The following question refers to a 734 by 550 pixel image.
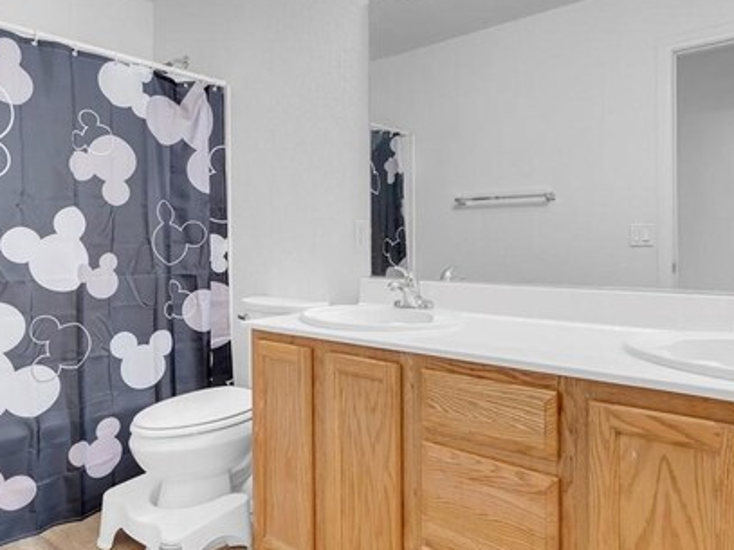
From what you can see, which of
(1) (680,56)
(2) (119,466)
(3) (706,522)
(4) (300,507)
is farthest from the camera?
(2) (119,466)

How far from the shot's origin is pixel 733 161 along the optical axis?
4.29ft

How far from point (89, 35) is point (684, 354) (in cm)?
306

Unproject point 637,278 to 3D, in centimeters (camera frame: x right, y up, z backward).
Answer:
(77, -1, -147)

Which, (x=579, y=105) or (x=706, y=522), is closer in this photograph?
(x=706, y=522)

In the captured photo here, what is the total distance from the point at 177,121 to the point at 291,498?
5.62 feet

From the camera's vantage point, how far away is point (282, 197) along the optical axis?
95.5 inches

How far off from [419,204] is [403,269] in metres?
0.25

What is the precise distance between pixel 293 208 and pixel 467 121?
91cm

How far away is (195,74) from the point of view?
8.32 ft

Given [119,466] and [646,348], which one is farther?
[119,466]

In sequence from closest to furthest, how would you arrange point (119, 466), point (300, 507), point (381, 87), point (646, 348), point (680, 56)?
point (646, 348)
point (680, 56)
point (300, 507)
point (381, 87)
point (119, 466)

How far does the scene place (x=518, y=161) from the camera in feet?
5.53

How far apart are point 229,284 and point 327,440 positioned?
1348mm

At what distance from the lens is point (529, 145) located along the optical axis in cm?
166

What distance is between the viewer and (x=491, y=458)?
47.4 inches

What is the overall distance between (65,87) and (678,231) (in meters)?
2.23

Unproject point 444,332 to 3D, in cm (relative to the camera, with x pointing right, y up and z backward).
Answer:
(21, -15, -146)

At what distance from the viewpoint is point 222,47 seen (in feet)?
8.74

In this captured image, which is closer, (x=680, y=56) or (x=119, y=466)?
(x=680, y=56)

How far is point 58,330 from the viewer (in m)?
2.20

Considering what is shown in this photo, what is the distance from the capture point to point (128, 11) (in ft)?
9.79

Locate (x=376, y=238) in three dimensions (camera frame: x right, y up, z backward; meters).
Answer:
(0.04, 0.14, -2.09)
